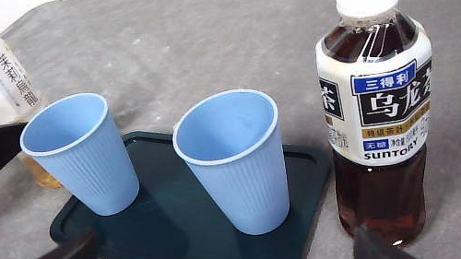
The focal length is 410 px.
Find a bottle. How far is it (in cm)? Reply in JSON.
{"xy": [374, 56], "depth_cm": 21.0}
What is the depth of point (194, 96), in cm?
54.0
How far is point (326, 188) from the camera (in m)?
0.37
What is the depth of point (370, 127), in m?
0.23
